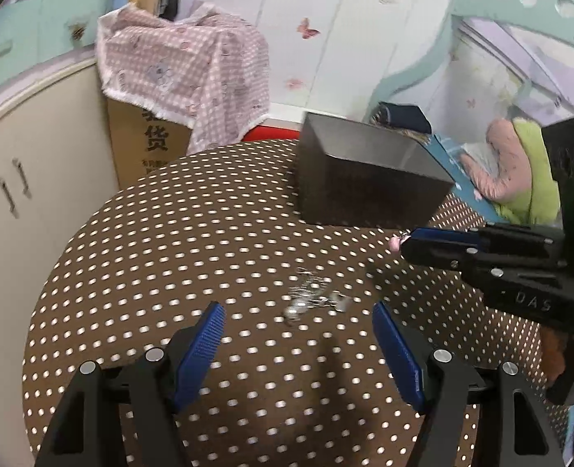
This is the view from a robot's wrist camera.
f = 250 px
What's the depth to the point at x=354, y=103? Reply in plain English.
140.0 centimetres or so.
quick q: the point at x=236, y=232 under 9.1 centimetres from the cam? (yes/no)
No
What's the range from the camera to the point at x=458, y=160? Reply in plain English.
Maybe 129.7 centimetres.
For this image, determine the depth of the point at x=296, y=243. Reply in plain English.
Approximately 20.2 centimetres.
What's the camera depth reading for the point at x=394, y=98? Reply in plain English.
Looks like 133.9 centimetres.
